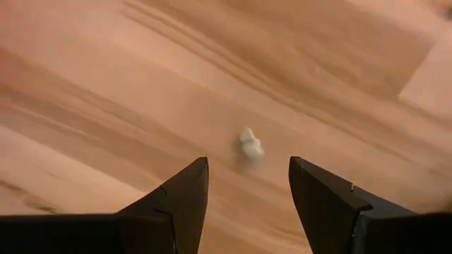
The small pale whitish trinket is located 3.6 centimeters from the end effector's fingertips.
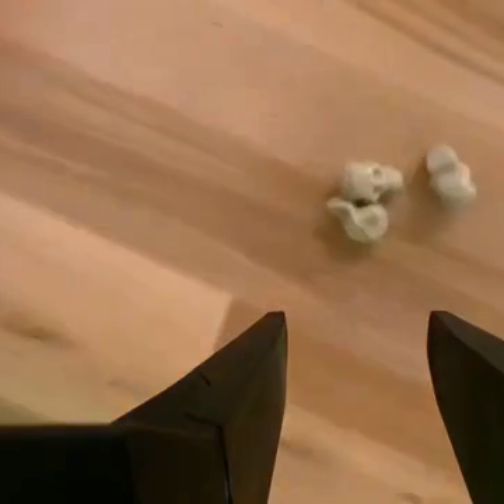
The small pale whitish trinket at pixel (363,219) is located 4.8 centimeters from the end effector's fingertips.
